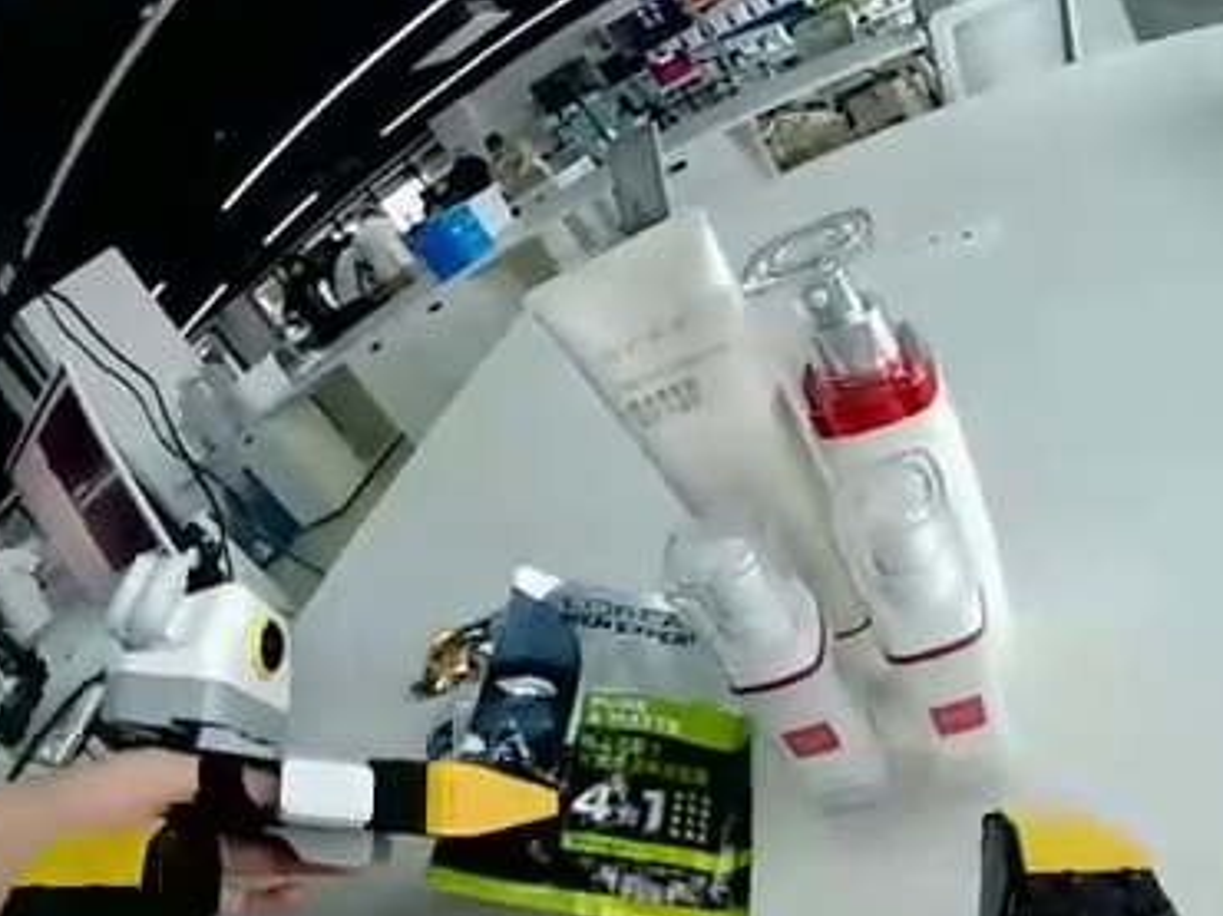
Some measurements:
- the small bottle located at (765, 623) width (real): 3.0 centimeters
